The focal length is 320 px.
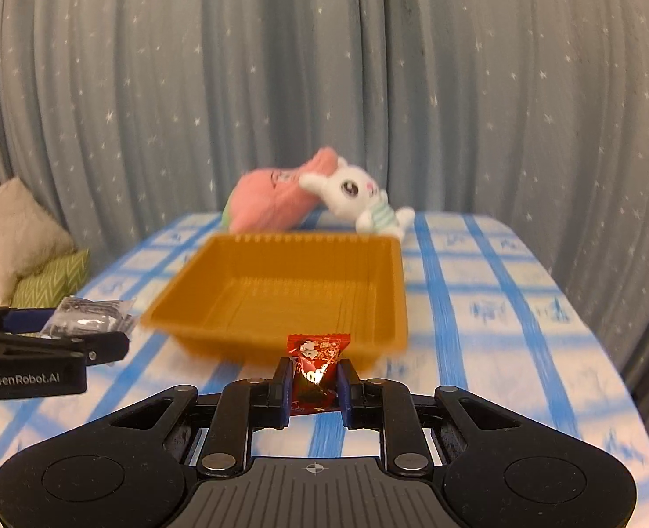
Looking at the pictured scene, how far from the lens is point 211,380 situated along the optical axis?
12.22 inches

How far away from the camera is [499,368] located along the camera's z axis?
299 mm

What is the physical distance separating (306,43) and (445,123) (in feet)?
1.233

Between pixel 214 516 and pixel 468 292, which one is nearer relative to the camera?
pixel 214 516

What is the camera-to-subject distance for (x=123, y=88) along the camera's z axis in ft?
2.322

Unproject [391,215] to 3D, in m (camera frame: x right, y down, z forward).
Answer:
(0.109, -0.080, 0.530)

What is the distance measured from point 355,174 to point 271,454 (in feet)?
1.401

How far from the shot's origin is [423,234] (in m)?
0.613

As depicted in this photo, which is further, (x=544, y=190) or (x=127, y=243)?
(x=127, y=243)

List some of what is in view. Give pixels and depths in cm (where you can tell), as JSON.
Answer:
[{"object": "orange plastic tray", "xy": [392, 291], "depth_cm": 33.2}, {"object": "red triangular candy packet", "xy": [315, 364], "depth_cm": 13.5}, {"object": "beige pillow", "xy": [8, 229]}, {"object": "blue-checked tablecloth", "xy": [491, 291], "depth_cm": 42.5}, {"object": "white bunny plush", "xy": [354, 190], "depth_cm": 50.2}]

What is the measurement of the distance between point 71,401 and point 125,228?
0.773 m

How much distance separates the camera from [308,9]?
60.8 cm

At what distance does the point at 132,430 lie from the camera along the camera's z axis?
0.057 m

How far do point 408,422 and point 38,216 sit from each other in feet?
4.401

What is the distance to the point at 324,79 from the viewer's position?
0.616 m

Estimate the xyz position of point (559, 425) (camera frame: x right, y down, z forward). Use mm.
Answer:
(223, 145, 221)

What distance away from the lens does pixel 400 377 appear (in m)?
0.306

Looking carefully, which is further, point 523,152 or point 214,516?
point 523,152
